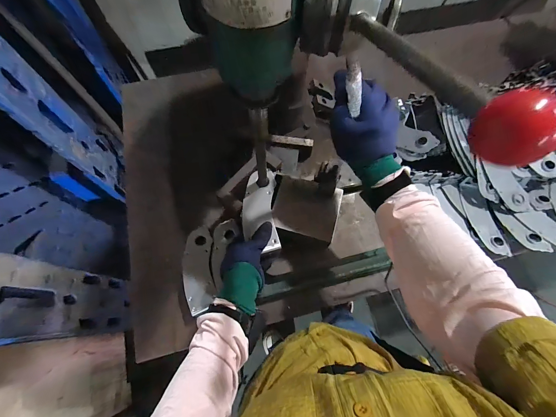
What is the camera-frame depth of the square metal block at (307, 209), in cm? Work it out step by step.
Edge pixels: (272, 200), (339, 214)
Real span across the line of sight: about 13.5 cm
Span in pixels = sqrt((339 - 272)^2 + (214 - 200)^2) = 68 px
Focal length: about 260 px
Depth = focal length * real span / span in pixels = 260 * 13.5 / 68 = 51.6 cm
